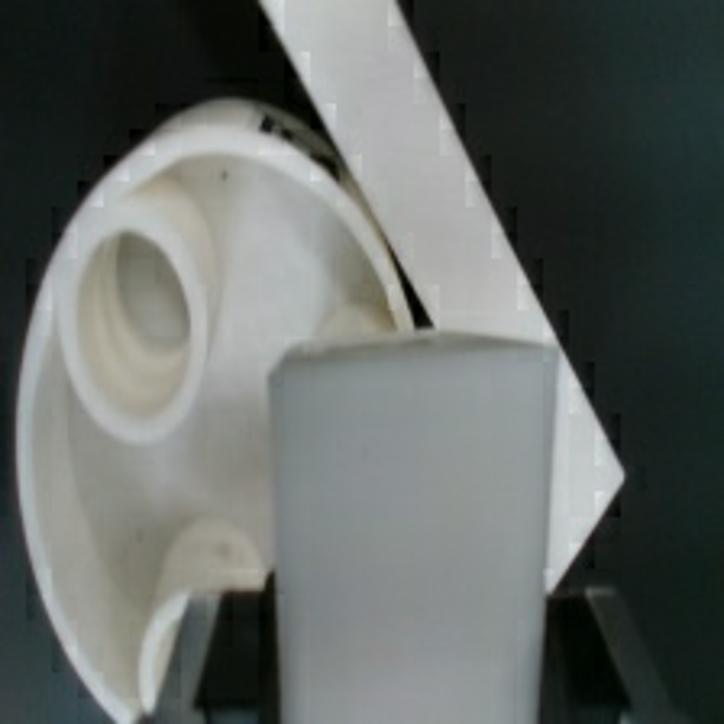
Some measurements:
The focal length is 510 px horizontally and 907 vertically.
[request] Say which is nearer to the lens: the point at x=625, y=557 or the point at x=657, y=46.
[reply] point at x=657, y=46
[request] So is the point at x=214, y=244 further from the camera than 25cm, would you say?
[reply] No
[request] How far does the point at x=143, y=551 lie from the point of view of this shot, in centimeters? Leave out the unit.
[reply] 14.8
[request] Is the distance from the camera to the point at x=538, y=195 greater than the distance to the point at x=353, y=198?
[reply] Yes
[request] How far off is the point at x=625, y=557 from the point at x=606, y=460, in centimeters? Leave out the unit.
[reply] 5.5
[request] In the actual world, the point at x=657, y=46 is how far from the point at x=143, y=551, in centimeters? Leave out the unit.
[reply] 16.6
